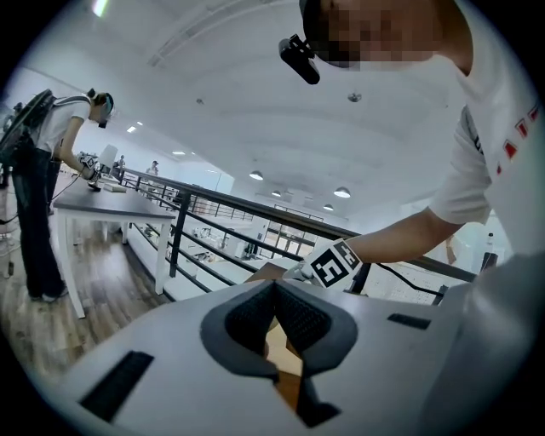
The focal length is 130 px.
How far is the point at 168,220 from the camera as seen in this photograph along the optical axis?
0.81 metres

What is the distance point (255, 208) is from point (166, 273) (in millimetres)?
1155

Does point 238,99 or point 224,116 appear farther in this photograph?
point 224,116

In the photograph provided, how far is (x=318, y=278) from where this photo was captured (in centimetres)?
21.4

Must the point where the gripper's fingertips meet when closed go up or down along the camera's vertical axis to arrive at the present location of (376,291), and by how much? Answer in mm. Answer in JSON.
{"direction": "down", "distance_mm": 308}

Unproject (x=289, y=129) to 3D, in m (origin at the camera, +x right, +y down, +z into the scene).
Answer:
(0.522, -2.600, 3.337)

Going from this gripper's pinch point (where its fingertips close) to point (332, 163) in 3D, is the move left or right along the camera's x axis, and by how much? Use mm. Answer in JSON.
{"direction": "right", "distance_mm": 2197}

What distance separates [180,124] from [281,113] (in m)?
2.81

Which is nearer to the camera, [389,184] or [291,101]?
[291,101]

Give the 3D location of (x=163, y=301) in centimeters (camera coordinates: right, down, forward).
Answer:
(-96.8, 75.3, 82.1)

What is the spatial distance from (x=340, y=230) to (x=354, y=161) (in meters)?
4.24

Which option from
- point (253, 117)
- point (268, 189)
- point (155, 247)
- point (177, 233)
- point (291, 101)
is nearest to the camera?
point (177, 233)

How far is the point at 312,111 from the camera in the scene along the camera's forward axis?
249.5 cm

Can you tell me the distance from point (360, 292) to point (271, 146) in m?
4.93

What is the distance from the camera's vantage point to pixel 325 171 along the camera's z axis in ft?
15.82

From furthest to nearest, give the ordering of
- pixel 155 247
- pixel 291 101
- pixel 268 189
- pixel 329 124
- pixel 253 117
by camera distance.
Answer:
pixel 268 189 → pixel 253 117 → pixel 329 124 → pixel 291 101 → pixel 155 247

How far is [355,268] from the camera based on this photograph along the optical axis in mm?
182

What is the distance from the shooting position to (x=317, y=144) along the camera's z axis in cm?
359.4

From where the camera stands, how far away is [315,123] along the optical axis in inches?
110.90

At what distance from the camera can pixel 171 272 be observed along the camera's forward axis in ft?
3.29

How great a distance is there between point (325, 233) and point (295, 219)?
0.614 ft

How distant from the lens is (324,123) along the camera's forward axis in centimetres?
271.1

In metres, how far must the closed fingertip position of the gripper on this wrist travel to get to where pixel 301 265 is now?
0.17

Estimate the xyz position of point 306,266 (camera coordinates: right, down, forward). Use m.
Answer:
(0.069, 0.098, 0.243)

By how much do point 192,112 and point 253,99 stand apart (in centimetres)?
184.7

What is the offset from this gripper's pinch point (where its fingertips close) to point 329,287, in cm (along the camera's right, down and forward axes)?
(9.3, 6.8, 8.4)
